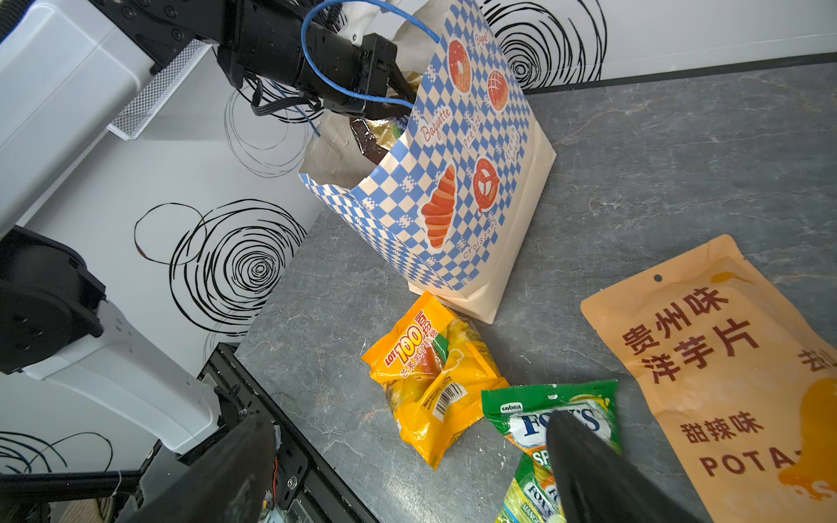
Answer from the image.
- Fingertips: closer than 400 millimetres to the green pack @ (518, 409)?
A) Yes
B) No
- A
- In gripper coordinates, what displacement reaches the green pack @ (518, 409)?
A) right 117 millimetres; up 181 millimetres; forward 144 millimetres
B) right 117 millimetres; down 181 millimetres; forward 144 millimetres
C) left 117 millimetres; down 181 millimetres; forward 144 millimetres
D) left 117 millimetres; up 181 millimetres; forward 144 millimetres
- B
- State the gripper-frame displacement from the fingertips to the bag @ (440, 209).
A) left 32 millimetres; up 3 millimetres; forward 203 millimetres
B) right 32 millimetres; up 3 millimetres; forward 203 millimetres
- B
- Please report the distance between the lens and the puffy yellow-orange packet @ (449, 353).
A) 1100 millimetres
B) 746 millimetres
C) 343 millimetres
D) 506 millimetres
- C
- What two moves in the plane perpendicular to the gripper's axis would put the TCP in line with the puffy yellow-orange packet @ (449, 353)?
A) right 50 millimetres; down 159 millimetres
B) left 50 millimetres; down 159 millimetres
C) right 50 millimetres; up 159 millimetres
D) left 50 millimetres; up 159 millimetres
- A
